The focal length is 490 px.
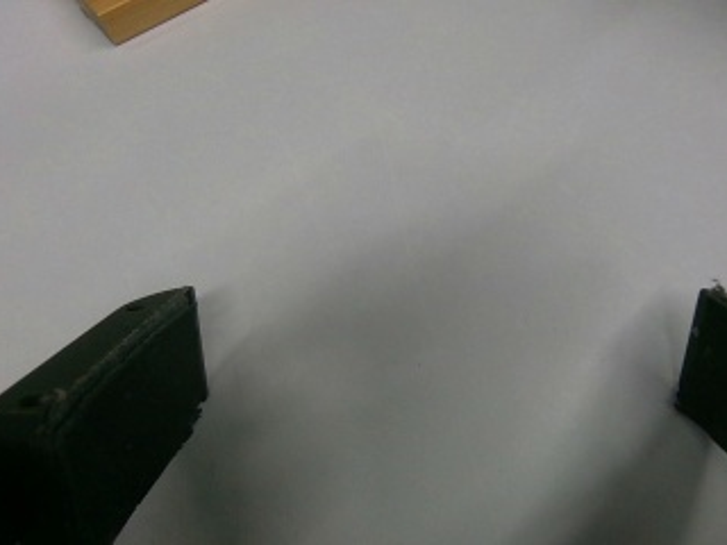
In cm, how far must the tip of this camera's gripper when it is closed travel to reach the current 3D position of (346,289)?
2.2

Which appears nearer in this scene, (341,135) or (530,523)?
(530,523)

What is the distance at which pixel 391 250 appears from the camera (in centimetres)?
11.8

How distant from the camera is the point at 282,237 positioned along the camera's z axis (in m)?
0.12

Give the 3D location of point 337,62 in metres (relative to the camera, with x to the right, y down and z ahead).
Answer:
(-0.007, -0.061, 0.145)

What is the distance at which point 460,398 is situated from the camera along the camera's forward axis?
102 mm

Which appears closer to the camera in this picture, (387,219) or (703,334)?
(703,334)

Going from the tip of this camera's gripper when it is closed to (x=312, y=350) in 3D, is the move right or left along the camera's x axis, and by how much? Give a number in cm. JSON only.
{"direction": "left", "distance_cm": 2.9}

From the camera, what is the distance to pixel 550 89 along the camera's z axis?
136mm

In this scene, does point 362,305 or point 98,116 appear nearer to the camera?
point 362,305

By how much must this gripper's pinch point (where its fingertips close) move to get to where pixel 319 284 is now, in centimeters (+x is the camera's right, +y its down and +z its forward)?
(-2.8, -0.5, 0.3)

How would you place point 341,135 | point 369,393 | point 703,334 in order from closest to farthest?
point 703,334 < point 369,393 < point 341,135

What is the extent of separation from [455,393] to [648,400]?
0.04m

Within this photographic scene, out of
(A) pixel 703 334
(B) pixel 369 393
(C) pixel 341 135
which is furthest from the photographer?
(C) pixel 341 135

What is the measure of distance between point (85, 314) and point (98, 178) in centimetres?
3.8

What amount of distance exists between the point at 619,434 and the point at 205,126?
0.13m

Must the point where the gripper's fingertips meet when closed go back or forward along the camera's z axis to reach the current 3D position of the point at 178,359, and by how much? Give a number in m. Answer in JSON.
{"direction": "back", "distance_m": 0.033}

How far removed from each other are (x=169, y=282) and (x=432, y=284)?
62 millimetres

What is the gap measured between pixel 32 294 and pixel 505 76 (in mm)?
134

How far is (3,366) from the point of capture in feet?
0.37

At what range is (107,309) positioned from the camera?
0.12 metres

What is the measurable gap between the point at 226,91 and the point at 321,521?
0.11 m

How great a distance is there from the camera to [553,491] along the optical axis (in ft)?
0.31

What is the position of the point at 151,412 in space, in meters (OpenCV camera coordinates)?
(-0.030, 0.020, 0.073)

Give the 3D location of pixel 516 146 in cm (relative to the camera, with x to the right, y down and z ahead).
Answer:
(4.1, -3.4, 12.8)

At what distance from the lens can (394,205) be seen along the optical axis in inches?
4.84

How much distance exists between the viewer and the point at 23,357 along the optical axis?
0.371ft
